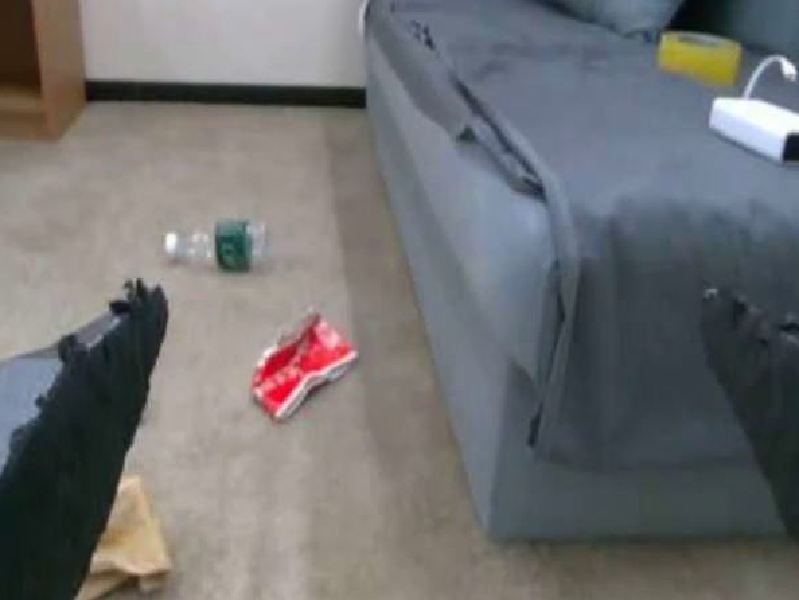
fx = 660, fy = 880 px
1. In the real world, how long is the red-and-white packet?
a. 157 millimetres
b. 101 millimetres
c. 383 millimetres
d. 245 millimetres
a
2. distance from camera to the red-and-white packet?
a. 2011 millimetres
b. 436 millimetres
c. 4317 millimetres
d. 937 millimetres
d
